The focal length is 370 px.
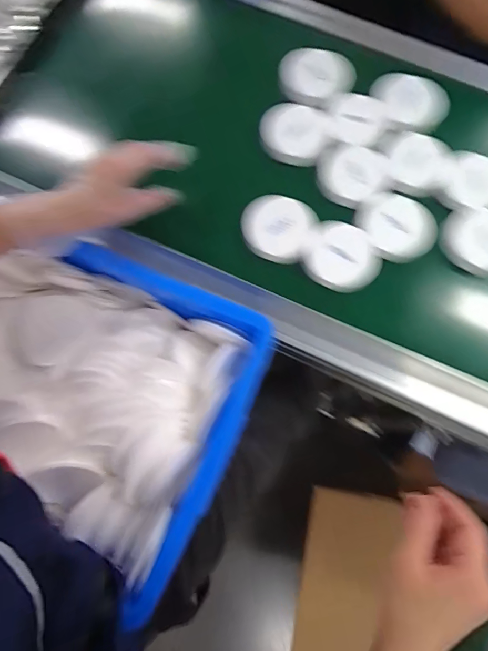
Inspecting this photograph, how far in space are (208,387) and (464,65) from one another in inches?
23.88

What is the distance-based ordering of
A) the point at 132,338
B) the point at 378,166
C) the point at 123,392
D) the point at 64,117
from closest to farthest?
the point at 123,392 < the point at 132,338 < the point at 378,166 < the point at 64,117

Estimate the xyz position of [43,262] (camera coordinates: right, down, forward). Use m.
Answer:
(-0.228, -0.072, 0.427)

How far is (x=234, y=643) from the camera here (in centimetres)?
104.1

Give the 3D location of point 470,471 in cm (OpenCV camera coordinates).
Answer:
(34.7, 22.4, 57.4)

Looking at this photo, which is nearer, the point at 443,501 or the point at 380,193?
the point at 443,501

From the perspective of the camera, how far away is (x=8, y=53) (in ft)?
1.716

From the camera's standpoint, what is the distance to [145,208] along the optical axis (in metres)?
0.401

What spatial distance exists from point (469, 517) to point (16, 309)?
48.9cm

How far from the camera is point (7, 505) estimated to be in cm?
24.9

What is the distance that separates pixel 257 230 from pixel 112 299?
0.197m

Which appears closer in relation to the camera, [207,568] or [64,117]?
[207,568]

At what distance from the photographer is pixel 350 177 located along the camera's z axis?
0.469 m

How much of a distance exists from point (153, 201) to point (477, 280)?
15.65 inches

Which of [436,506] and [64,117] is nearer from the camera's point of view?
[436,506]

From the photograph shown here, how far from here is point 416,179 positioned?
472 mm

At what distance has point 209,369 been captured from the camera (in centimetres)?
40.5

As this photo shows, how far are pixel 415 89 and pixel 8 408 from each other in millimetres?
616

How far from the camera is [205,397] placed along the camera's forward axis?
1.321 ft

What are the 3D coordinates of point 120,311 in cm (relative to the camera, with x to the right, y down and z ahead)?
(-15.1, -1.7, 45.6)

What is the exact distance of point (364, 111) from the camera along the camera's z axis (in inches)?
19.43

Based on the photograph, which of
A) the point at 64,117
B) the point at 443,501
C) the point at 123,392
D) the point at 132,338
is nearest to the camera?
the point at 443,501

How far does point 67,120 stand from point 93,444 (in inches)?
22.16
